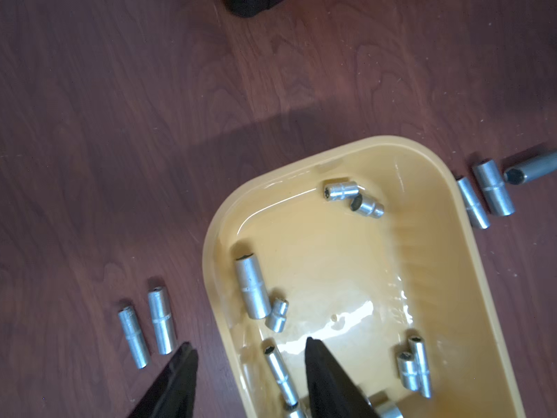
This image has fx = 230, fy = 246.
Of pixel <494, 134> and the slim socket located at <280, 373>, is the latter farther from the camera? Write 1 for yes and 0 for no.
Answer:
0
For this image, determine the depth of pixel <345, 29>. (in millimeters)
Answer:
Roughly 218 mm
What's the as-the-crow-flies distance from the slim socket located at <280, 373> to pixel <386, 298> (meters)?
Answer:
Roughly 0.111 m
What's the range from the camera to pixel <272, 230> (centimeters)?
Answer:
Roughly 20.3 cm
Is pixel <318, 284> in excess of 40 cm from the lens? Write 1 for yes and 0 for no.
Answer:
0
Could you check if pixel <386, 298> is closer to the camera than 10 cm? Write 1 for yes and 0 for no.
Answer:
0
